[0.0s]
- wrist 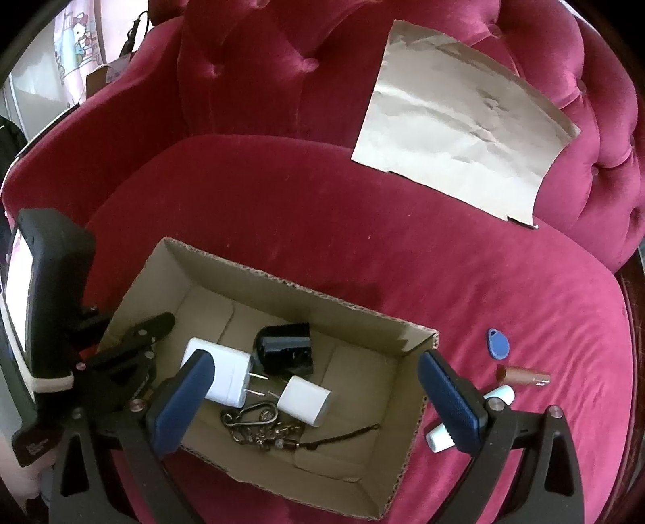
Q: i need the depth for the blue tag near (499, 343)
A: 19.1cm
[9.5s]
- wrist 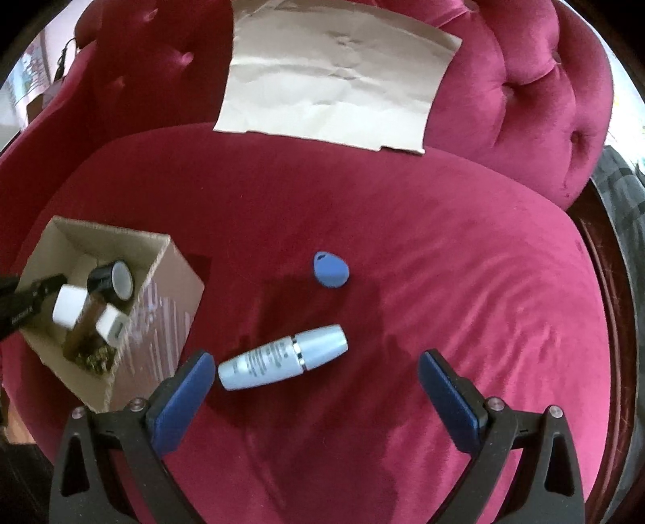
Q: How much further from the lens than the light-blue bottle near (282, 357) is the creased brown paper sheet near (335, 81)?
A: 12.1cm
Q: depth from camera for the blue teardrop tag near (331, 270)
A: 19.9cm
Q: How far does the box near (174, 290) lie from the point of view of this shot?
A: 14.7cm
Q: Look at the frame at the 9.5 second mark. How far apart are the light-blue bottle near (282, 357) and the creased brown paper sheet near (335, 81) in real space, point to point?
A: 35.6cm
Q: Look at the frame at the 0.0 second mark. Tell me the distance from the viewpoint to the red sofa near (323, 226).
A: 26.1cm
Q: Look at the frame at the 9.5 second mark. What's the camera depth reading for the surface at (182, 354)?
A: 16.5cm
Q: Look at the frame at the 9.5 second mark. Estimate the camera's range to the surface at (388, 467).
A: 13.5cm
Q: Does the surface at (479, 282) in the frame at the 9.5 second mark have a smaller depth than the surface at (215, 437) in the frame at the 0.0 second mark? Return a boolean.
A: False
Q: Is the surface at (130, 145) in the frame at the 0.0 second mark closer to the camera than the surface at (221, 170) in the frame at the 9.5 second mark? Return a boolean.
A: False
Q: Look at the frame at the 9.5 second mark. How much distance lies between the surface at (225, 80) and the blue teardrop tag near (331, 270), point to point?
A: 36.5cm
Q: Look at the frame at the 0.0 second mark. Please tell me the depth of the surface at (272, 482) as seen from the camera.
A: 10.4cm
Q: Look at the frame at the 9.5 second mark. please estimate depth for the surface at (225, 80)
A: 28.6cm
